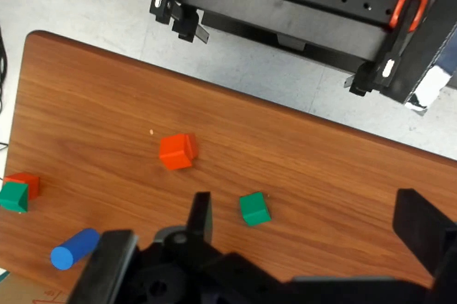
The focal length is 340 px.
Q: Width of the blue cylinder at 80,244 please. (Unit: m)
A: About 0.027 m.
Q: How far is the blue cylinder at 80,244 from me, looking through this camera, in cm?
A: About 41.8 cm.
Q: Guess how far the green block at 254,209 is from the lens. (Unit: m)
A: About 0.406 m.
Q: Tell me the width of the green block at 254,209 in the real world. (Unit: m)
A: About 0.031 m.
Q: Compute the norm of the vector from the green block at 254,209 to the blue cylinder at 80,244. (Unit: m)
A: About 0.220 m.
